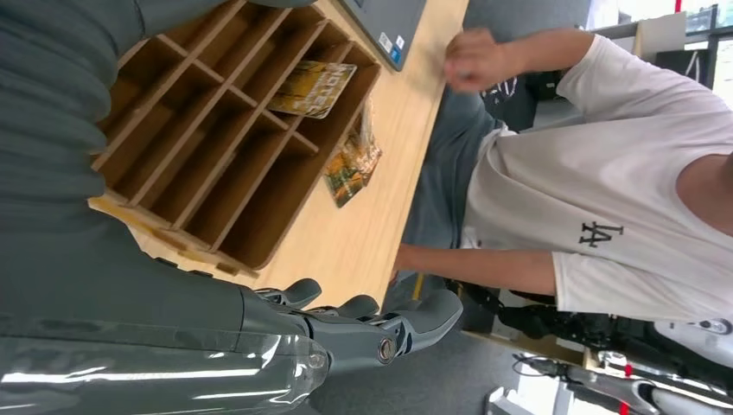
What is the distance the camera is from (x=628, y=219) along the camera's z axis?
1.974 ft

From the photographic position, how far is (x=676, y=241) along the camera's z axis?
22.15 inches

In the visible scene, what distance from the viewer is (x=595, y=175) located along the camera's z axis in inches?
24.77
